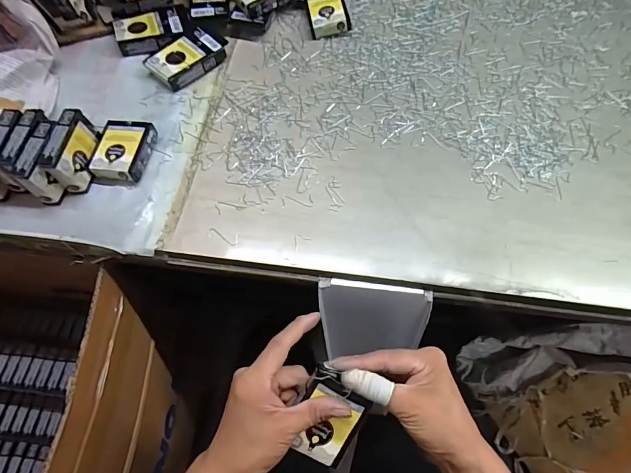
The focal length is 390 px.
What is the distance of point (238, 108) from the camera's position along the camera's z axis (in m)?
0.510

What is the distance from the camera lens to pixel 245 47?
56.0 centimetres

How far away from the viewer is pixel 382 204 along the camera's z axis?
0.433 m

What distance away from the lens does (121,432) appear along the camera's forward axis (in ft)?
1.540

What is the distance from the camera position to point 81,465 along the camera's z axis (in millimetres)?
395

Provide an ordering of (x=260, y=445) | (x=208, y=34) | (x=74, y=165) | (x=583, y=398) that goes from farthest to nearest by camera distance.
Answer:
(x=583, y=398), (x=208, y=34), (x=74, y=165), (x=260, y=445)

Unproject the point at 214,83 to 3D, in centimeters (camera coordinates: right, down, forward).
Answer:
(-13.4, -20.5, 53.4)

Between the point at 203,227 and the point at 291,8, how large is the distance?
1.237 feet

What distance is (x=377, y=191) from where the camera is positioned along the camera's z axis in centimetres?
44.0

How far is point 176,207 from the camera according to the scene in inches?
17.73

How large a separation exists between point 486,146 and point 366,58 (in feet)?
0.675

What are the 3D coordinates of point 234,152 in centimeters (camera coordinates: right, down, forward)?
(-9.7, -10.2, 47.9)

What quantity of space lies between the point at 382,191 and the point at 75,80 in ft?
1.450

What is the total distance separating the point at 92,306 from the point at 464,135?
46.8cm

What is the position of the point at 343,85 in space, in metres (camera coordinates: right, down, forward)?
(0.038, -0.200, 0.518)

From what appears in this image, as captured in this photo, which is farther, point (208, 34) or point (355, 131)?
point (208, 34)

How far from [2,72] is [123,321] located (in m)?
0.343

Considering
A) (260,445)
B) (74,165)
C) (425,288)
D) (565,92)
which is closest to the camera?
(260,445)

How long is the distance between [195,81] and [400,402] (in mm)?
470

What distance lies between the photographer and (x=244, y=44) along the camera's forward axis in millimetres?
562

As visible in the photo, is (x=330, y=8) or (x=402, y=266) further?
(x=330, y=8)

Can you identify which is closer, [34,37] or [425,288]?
[425,288]

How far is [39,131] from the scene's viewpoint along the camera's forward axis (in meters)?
0.436
